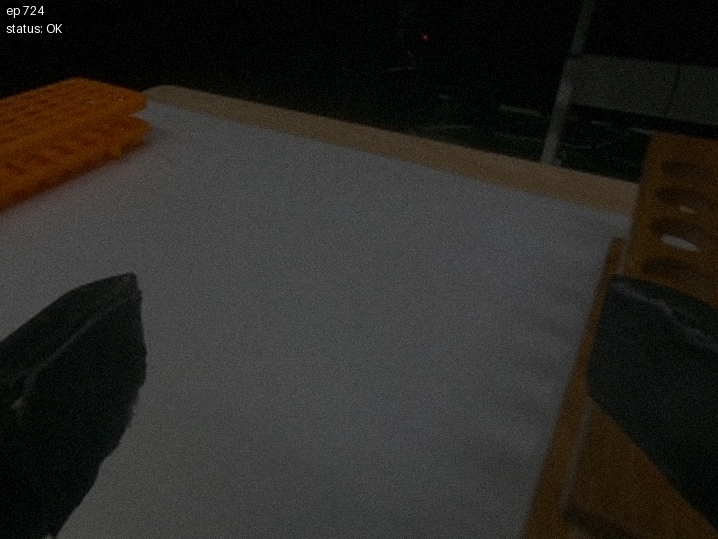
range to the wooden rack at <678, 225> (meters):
0.210
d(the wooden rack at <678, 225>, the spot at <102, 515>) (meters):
0.265
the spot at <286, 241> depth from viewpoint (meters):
0.343
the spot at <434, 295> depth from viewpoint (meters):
0.300
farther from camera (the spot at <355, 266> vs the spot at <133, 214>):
spot at <133, 214>
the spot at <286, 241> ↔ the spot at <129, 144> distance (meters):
0.245
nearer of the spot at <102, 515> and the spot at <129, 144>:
spot at <102, 515>
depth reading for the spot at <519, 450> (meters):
0.221
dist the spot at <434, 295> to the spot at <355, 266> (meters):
0.055
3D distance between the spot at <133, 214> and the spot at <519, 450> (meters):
0.316
